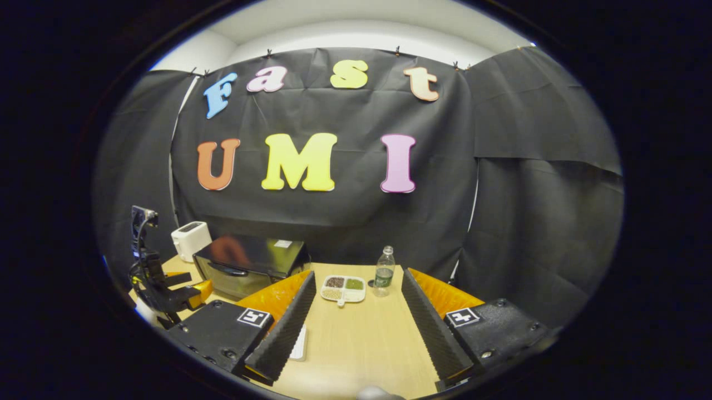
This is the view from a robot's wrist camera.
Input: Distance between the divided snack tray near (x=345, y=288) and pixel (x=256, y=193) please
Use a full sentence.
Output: The vector from the divided snack tray near (x=345, y=288) to pixel (x=256, y=193) has a length of 604 millimetres.
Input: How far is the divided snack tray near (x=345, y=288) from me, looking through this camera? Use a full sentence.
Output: The distance between the lens and the divided snack tray near (x=345, y=288) is 572 millimetres.
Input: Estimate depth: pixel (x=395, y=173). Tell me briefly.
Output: Pixel (x=395, y=173) has a depth from the camera of 758 millimetres.
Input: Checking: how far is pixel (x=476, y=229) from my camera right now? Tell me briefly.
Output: The distance between the lens and pixel (x=476, y=229) is 739 millimetres.
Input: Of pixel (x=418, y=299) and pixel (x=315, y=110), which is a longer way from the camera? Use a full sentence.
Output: Of pixel (x=418, y=299) and pixel (x=315, y=110), the one sitting further away is pixel (x=315, y=110).
